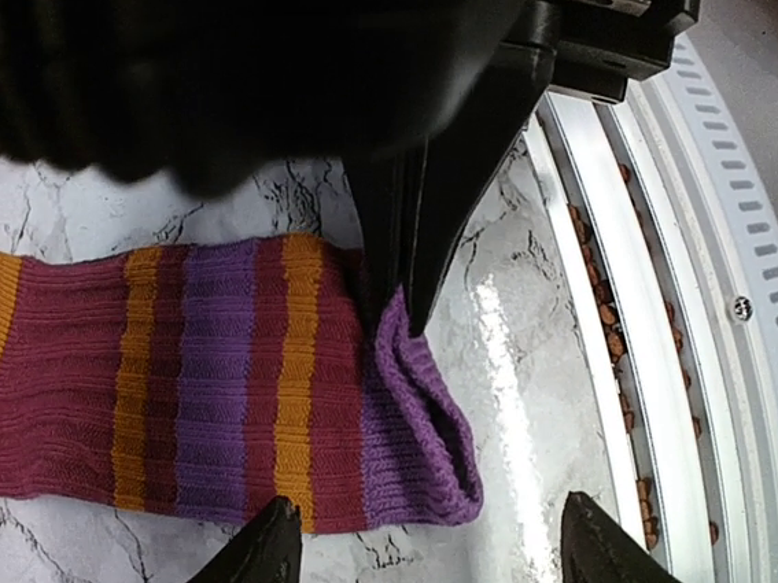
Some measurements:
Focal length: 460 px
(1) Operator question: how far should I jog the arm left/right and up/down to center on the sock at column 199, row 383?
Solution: Left 6.6cm; up 1.0cm
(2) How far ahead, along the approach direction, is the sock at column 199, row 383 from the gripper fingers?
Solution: 3.5cm
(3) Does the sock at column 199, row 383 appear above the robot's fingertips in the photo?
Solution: Yes
